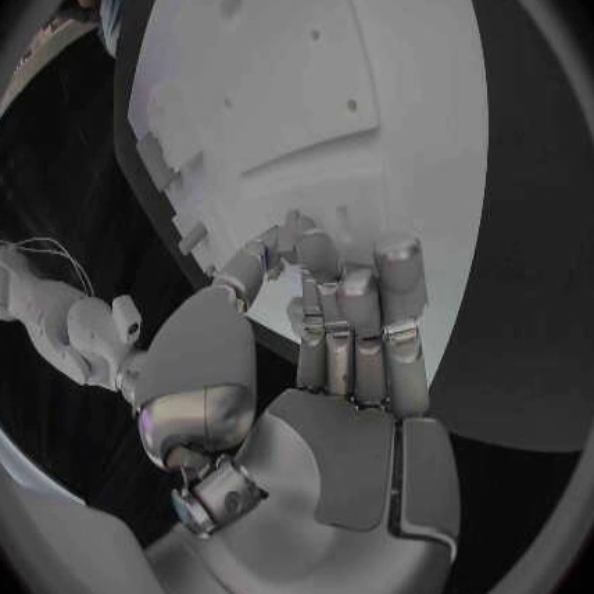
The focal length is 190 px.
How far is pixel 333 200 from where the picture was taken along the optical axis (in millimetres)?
103

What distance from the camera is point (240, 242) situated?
0.642 ft

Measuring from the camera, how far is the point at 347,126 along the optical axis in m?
0.07

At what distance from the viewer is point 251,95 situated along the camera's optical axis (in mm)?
85

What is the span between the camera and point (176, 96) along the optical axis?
4.30 inches

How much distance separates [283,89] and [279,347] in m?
0.40

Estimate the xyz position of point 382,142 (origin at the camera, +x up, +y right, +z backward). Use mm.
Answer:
(61, 43, -76)

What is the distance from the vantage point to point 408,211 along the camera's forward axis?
0.09m

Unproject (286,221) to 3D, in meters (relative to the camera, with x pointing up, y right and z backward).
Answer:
(0.039, -0.007, -0.120)

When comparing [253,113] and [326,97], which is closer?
[326,97]

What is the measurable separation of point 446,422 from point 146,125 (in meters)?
0.54

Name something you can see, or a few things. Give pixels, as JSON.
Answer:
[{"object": "board", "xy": [361, 63]}]

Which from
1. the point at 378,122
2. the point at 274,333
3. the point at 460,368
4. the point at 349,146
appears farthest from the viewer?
the point at 274,333

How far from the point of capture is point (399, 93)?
0.06 meters

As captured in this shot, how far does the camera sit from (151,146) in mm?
154

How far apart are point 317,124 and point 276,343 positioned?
38.1 centimetres

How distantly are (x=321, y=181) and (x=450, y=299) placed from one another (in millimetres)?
107

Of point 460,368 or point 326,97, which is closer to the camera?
point 326,97
